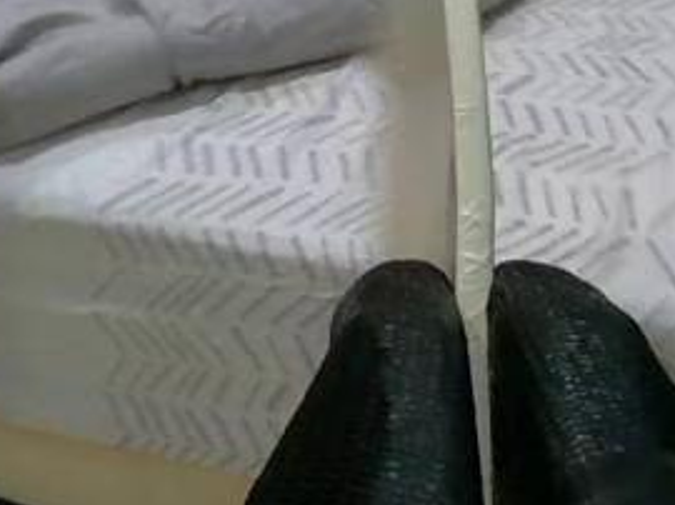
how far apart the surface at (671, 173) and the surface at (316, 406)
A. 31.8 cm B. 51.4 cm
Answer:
B
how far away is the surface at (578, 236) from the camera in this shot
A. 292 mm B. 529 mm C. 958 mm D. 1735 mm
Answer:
B
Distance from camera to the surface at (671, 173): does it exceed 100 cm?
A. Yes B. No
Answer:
B
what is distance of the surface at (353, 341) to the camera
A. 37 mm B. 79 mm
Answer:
B
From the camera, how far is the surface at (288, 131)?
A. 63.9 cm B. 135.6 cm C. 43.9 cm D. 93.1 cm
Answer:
A
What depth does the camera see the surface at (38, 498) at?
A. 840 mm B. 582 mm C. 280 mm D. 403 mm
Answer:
A
